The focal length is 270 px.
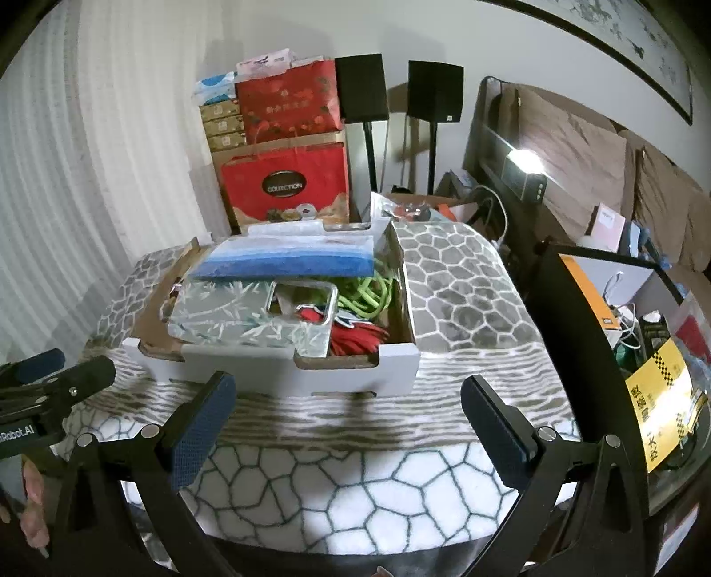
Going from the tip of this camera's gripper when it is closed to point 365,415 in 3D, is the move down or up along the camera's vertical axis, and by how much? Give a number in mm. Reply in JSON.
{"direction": "down", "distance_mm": 58}

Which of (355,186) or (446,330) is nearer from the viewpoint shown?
(446,330)

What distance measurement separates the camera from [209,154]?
2.189 feet

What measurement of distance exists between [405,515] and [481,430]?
4.37 inches

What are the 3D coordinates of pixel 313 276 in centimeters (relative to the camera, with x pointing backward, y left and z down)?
(-23.8, 3.2, -1.6)

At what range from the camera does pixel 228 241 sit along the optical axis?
29.5 centimetres

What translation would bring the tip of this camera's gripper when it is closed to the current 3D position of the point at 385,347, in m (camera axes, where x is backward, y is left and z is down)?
(-0.040, -0.022, -0.003)

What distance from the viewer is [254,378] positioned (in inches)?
7.64

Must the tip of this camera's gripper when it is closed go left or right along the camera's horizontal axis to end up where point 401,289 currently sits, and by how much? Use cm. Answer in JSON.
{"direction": "right", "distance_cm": 4.1}

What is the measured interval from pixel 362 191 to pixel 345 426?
41.73 inches

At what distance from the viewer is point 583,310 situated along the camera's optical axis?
20.4 cm

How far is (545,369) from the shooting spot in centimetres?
20.7

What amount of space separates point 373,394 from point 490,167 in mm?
899

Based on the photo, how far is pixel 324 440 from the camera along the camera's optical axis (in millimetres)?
185

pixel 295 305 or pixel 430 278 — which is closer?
pixel 295 305

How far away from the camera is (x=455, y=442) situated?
174 mm

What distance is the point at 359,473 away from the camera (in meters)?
0.163

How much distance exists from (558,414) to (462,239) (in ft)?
0.916

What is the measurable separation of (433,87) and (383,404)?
913mm

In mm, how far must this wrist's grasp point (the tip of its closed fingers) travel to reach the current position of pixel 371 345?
86

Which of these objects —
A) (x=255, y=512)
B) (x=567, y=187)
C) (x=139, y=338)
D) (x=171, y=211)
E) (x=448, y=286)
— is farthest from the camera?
(x=567, y=187)

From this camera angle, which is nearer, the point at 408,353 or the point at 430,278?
the point at 408,353

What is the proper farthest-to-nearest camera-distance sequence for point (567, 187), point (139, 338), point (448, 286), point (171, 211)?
point (567, 187)
point (171, 211)
point (448, 286)
point (139, 338)

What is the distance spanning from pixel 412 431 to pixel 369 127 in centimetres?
89.3

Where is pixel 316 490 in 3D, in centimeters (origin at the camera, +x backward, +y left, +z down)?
(-15.4, 2.3, 13.7)

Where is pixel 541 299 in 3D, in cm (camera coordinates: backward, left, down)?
(-29.8, -25.5, 0.6)

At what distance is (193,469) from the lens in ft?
0.203
